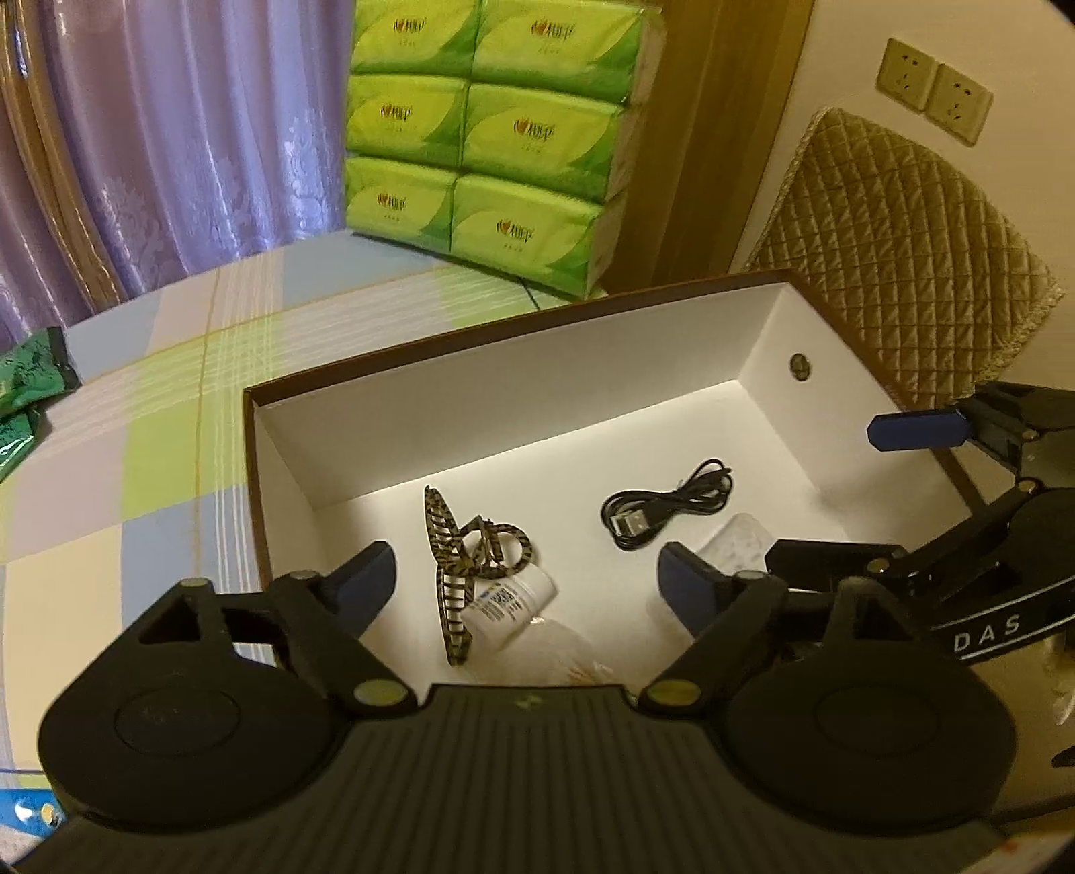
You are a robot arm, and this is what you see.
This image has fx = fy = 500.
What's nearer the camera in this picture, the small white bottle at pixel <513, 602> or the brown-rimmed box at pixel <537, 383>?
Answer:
The small white bottle
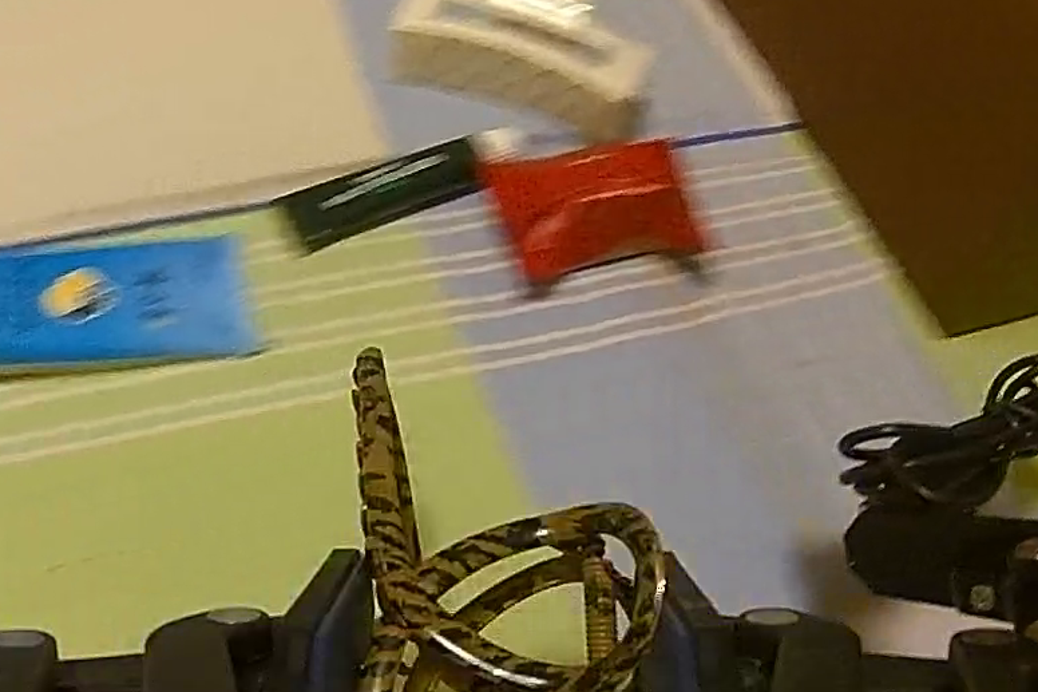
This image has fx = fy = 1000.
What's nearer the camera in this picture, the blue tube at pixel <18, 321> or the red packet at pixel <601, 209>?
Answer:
The blue tube
